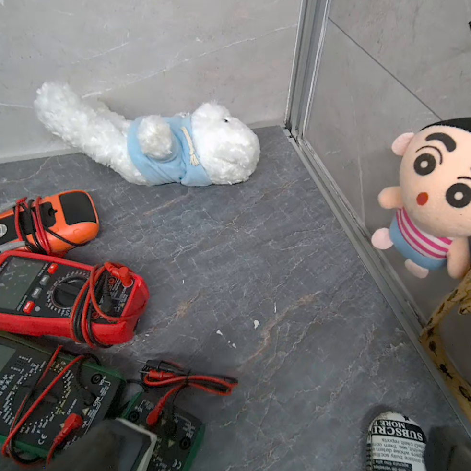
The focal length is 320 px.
1. What is the distance that the fingertips are from the red meter at pixel (54, 295)? In inches, please. Reply in plain English.
13.7in, roughly.
2. Give the straight-line distance between the orange meter at pixel (19, 230) and the tool tip. In inches, please. Reply in plain English.
About 17.4in straight-line.
